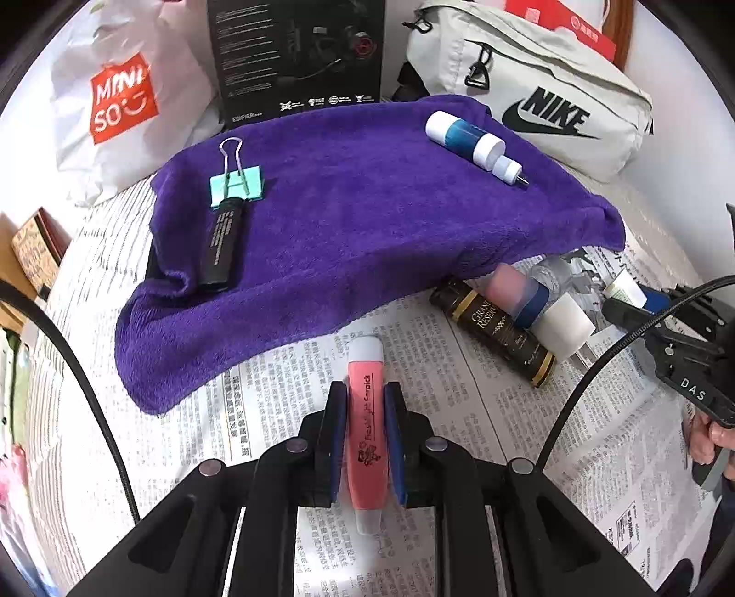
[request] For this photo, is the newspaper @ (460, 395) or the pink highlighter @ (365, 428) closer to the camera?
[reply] the pink highlighter
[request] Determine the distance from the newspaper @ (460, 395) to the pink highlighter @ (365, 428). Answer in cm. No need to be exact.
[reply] approximately 5 centimeters
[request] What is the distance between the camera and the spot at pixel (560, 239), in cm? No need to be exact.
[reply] approximately 16 centimeters
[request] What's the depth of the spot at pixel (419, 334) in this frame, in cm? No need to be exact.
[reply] approximately 14 centimeters
